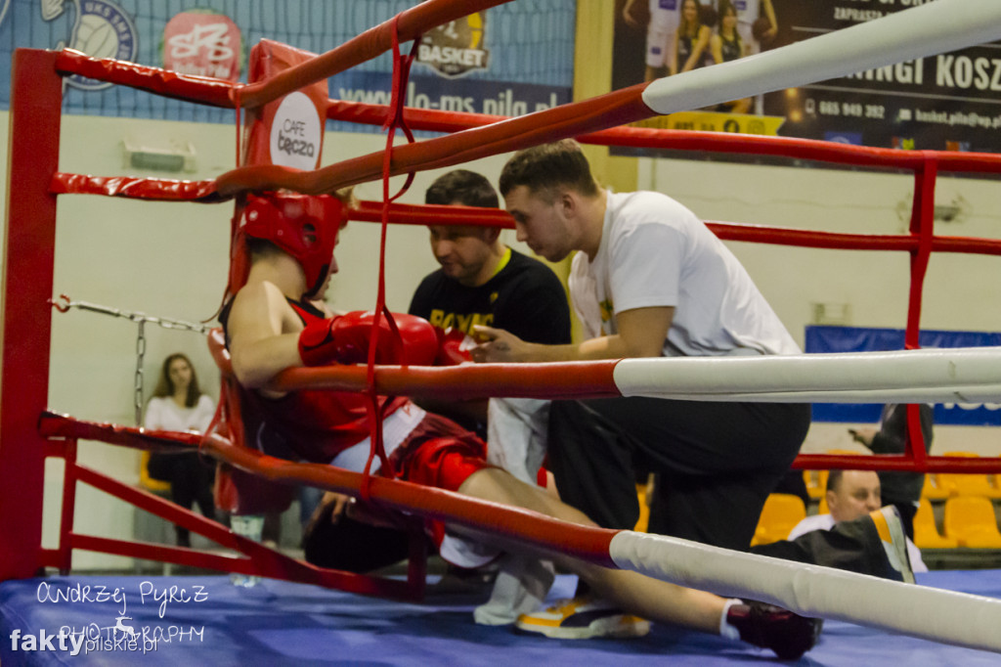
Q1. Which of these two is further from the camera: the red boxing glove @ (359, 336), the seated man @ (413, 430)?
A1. seated man

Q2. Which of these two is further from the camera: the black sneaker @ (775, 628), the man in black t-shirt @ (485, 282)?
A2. man in black t-shirt

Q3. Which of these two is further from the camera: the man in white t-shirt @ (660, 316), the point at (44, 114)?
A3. point at (44, 114)

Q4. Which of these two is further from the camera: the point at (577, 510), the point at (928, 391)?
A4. point at (577, 510)

